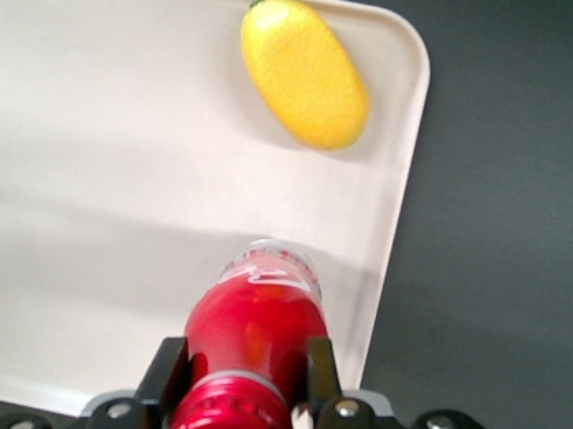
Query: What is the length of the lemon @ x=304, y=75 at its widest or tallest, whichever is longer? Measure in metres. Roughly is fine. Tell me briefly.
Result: I'd say 0.09 m.
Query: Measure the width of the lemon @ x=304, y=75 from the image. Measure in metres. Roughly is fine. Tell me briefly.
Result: Probably around 0.04 m.
